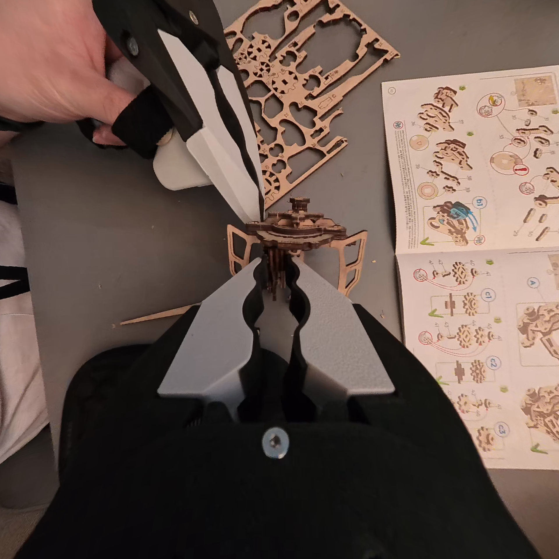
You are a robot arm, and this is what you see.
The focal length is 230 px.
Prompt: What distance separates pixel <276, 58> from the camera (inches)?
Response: 8.5 in

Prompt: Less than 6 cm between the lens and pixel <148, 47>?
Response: no

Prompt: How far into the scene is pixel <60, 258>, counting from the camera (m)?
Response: 0.210 m

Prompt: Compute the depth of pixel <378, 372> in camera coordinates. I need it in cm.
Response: 6.9 cm

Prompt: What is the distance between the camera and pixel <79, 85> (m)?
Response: 0.124 m

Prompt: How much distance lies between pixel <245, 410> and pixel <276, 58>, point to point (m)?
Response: 0.299 m

